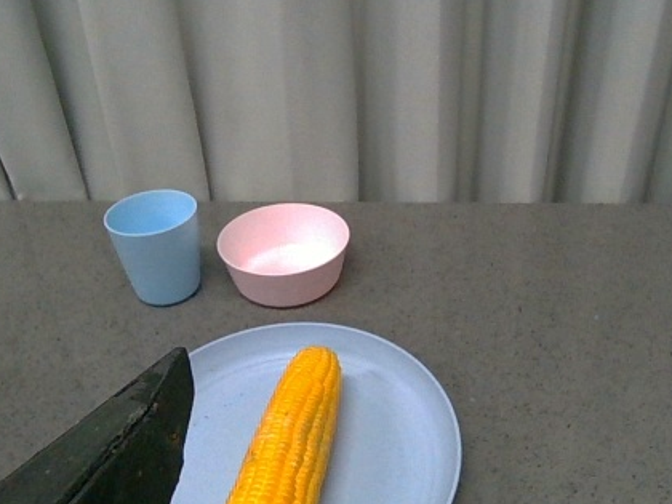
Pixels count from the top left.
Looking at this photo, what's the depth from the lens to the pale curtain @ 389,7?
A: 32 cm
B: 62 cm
B
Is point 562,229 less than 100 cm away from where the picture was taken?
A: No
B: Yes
B
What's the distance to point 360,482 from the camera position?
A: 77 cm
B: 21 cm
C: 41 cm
C
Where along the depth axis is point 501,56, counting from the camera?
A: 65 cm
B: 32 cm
A
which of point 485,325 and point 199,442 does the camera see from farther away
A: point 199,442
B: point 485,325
B
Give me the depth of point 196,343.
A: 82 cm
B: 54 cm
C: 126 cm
B
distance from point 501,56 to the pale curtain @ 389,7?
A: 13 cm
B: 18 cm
A
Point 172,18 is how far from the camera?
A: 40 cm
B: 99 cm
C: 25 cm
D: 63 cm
D
